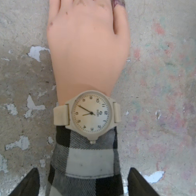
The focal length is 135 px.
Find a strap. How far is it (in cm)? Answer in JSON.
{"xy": [60, 114], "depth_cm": 10.3}
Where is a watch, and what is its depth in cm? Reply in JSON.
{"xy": [91, 113], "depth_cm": 9.9}
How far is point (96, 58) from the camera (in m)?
0.117
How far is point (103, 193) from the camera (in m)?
0.092
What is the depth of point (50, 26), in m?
0.130
